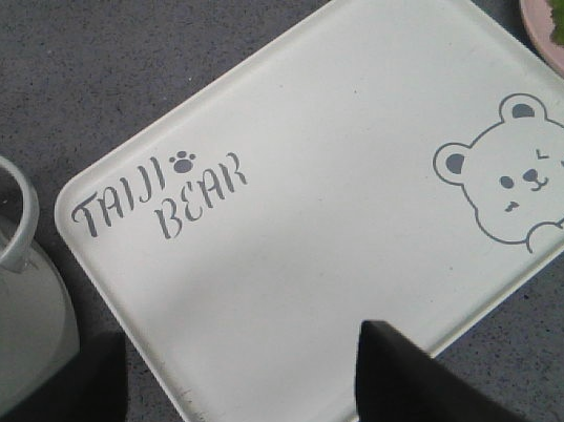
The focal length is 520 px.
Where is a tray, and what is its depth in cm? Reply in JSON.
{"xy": [382, 167], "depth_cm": 40.1}
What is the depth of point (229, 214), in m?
0.399
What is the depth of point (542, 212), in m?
0.379
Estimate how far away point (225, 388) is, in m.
0.355
